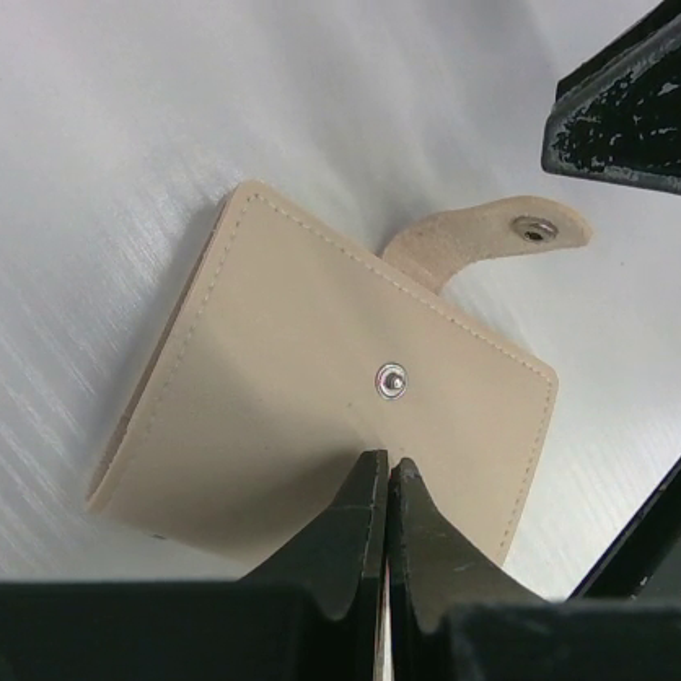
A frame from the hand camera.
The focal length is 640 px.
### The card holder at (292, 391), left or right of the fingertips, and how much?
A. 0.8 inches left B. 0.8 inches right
A

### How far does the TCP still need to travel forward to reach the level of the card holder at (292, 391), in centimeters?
0.8 centimeters

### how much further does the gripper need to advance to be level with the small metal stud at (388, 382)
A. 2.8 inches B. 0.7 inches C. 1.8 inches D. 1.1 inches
B

